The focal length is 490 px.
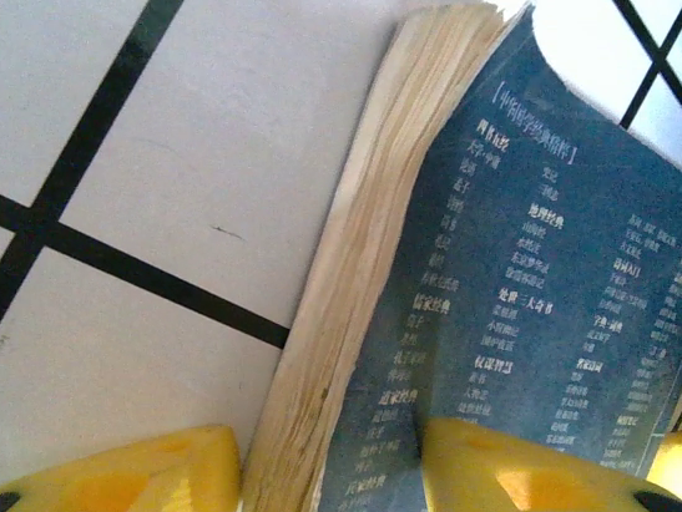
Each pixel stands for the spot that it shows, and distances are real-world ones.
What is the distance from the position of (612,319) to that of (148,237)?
0.103 metres

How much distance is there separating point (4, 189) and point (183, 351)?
35 millimetres

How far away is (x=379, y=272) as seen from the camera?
73 mm

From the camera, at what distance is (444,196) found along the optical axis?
0.255 feet

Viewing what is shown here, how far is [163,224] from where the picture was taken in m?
0.072

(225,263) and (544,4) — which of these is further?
(544,4)

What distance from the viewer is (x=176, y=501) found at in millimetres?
62

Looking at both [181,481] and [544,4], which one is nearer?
[181,481]

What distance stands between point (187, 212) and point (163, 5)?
2.9cm

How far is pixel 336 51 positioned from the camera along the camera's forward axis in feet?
0.261

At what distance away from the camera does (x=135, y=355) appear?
7.4 cm

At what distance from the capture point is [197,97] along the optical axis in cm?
7.1

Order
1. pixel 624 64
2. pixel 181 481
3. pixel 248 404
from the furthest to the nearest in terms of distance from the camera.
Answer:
pixel 624 64
pixel 248 404
pixel 181 481

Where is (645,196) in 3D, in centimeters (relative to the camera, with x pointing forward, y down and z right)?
(11.3, -1.3, 6.8)

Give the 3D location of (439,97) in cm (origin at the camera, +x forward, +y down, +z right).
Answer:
(7.3, -2.3, 1.4)

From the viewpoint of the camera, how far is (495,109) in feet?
0.263
